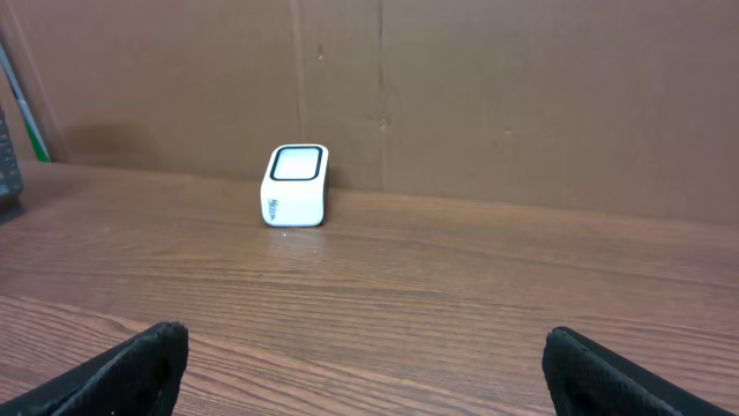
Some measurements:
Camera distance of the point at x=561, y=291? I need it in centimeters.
About 40.2 cm

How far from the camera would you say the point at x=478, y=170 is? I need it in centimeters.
About 60.1 cm

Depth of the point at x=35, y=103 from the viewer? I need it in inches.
About 32.3 in

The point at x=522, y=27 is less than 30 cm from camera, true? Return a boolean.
False

